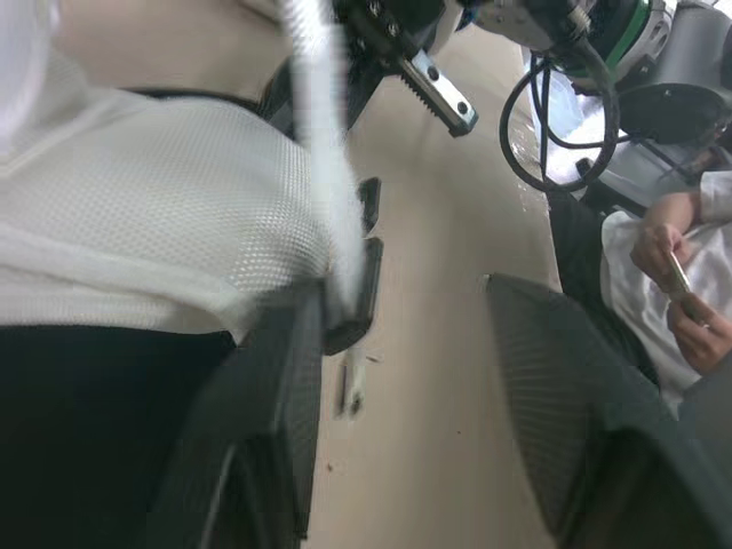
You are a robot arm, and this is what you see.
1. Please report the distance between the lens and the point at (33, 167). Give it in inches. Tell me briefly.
The camera sees the point at (33, 167) at a depth of 3.5 in.
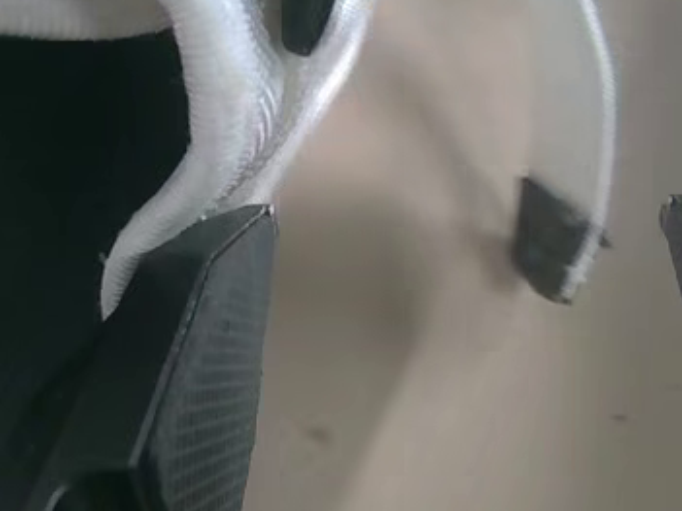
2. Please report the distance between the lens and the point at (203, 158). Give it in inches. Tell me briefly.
The camera sees the point at (203, 158) at a depth of 3.5 in.
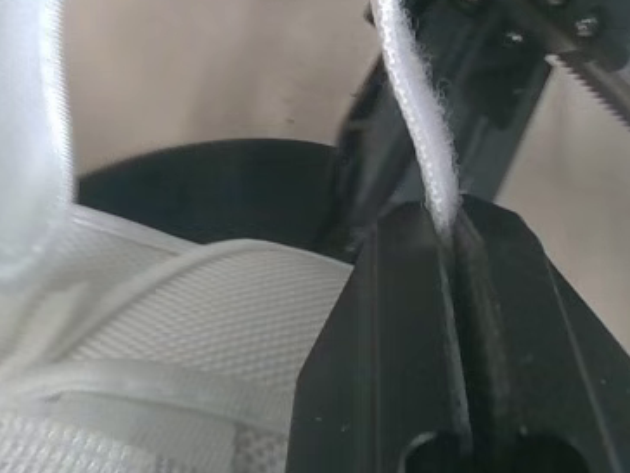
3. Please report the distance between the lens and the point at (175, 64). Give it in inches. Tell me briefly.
The camera sees the point at (175, 64) at a depth of 7.6 in.
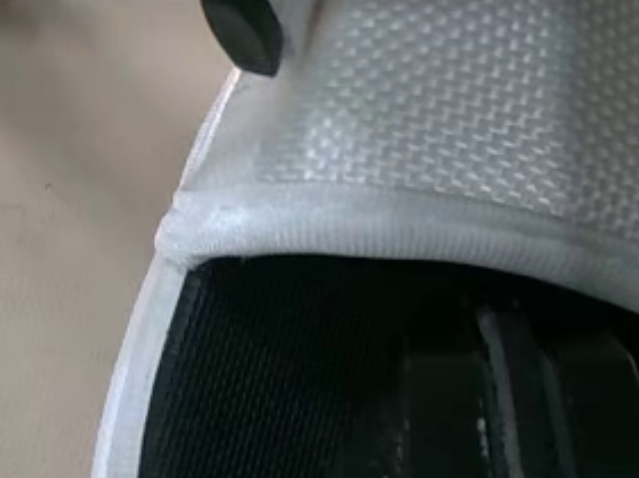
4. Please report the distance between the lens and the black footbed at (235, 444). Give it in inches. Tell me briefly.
The camera sees the black footbed at (235, 444) at a depth of 3.6 in.
